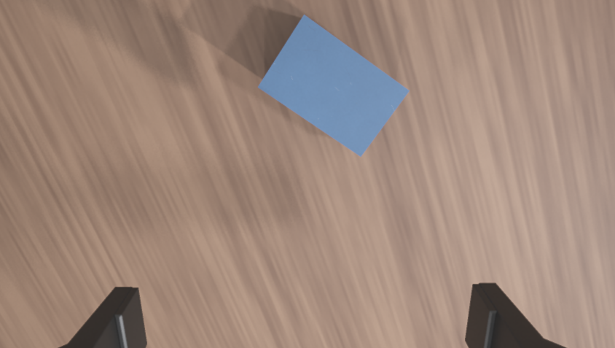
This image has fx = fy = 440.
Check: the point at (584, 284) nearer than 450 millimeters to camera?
yes

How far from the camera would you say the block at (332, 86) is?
From where the picture was taken, the block at (332, 86) is about 177 millimeters away.

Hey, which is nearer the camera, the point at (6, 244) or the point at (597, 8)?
Between the point at (6, 244) and the point at (597, 8), the one that comes first in depth is the point at (597, 8).

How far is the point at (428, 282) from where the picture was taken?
Relative to the camera, the point at (428, 282) sits at a depth of 238 millimeters.

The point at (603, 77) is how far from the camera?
The point at (603, 77) lies at roughly 207 millimeters from the camera.

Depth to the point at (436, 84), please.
In camera coordinates, the point at (436, 84) has a depth of 208 millimeters.

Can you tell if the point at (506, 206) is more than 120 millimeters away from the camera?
yes

